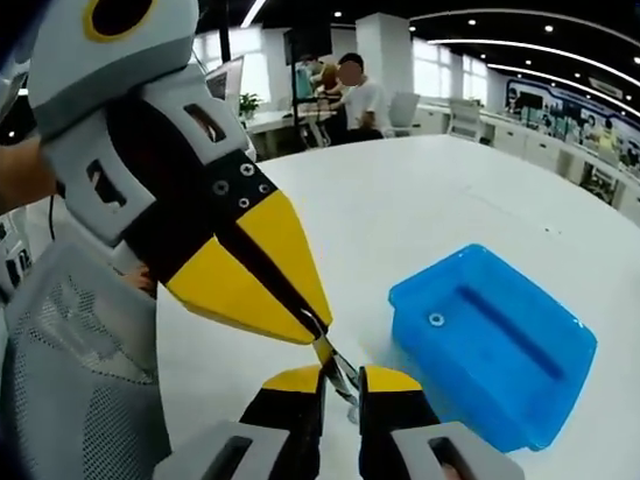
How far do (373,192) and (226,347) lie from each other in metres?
0.366

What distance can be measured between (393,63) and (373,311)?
3620 mm

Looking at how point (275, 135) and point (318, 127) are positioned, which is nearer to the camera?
point (318, 127)

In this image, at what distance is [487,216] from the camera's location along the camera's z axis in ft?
1.155

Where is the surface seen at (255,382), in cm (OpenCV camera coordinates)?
(-5.6, 11.9, 17.7)

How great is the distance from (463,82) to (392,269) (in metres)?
5.533

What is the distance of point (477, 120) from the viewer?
1867mm

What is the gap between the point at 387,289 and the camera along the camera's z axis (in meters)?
0.251

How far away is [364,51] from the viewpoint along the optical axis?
2.667 meters

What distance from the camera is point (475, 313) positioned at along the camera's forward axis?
7.87 inches

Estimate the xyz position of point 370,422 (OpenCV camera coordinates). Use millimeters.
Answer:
(14, 56, 59)

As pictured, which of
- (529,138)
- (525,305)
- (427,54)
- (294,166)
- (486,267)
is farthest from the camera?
(427,54)

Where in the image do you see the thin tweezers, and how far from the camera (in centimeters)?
(335,371), 8.7 centimeters

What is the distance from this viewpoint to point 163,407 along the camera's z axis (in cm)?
14.9

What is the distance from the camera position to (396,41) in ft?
8.123

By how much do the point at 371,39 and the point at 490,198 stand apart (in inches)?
132.47

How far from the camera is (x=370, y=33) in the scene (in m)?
2.416

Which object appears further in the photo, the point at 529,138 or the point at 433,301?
the point at 529,138
